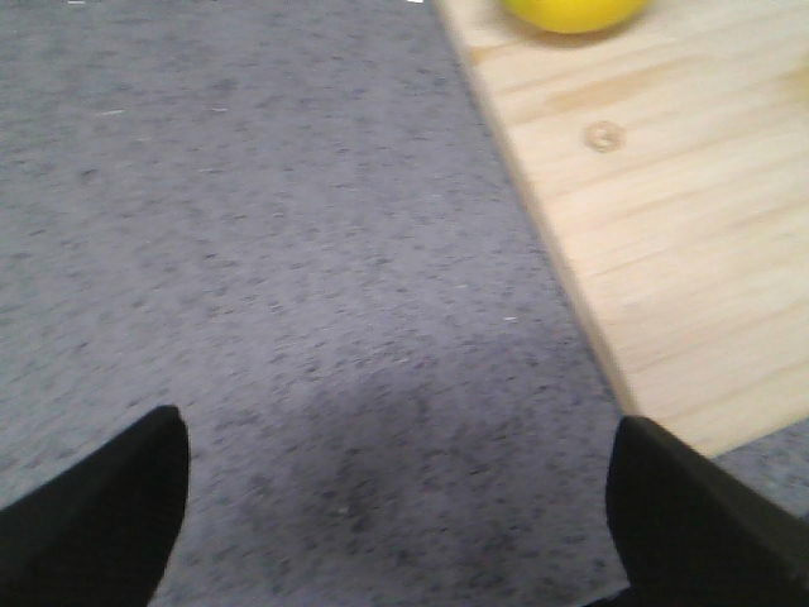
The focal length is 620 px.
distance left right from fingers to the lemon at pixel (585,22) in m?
right 0.082 meters
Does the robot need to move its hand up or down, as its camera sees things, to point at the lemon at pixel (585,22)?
up
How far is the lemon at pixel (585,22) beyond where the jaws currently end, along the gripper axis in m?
0.197 meters
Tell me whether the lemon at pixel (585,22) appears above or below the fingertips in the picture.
above
